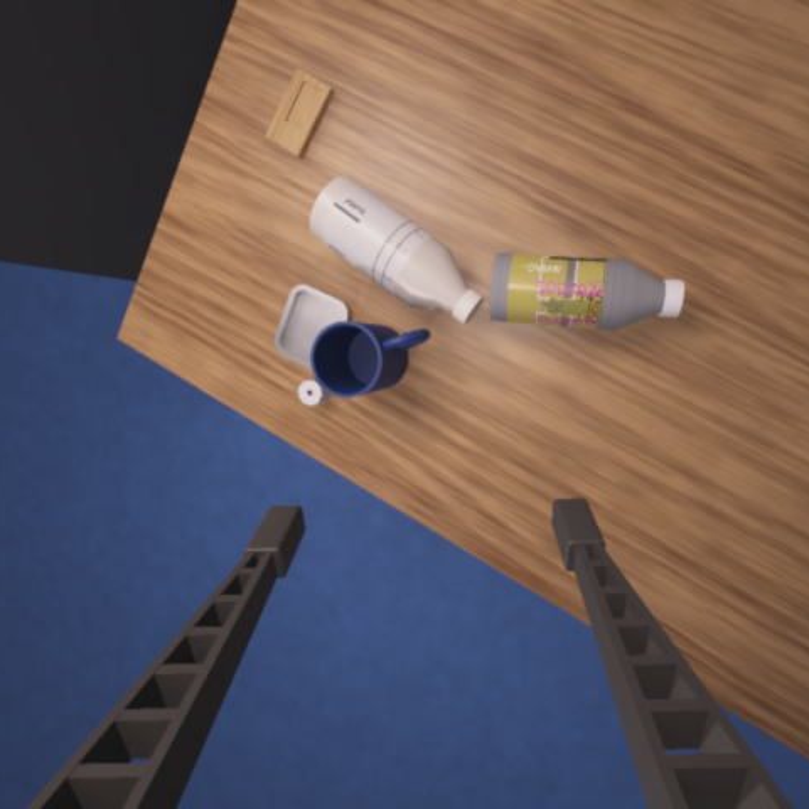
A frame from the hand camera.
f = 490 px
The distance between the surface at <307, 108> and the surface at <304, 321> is 0.20 m.
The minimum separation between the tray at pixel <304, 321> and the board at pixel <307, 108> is 0.12 m.
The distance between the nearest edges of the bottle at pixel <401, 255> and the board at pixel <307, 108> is 0.07 m.
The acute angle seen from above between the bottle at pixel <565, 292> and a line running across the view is 4 deg.
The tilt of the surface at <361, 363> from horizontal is 1 deg.
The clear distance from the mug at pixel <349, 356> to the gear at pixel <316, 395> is 0.03 m.
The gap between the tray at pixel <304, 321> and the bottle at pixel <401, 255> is 0.04 m.
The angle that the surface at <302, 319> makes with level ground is 1 deg.
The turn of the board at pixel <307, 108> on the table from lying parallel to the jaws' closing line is 56 deg.
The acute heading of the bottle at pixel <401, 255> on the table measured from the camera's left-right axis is 35 deg.
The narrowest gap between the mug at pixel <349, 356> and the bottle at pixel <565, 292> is 0.06 m.
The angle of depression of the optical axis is 71 deg.
